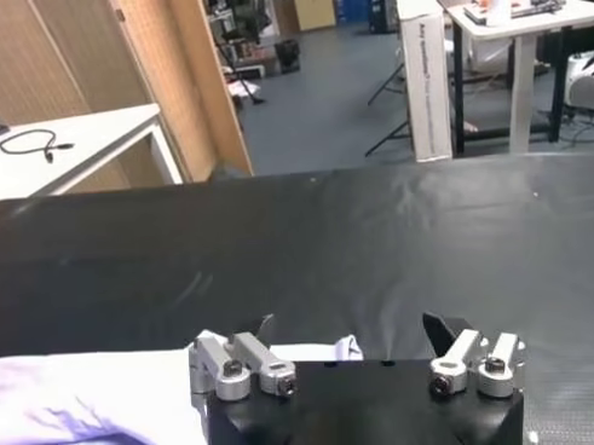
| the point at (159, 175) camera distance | 2.30 m |
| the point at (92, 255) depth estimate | 0.55 m |
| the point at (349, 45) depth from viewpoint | 5.44 m |
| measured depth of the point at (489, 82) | 3.03 m |
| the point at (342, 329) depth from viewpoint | 0.33 m |
